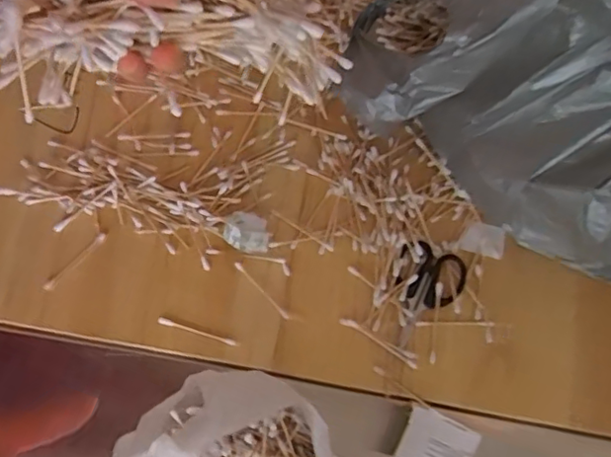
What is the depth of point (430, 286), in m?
0.535
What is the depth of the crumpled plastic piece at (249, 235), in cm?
55.8
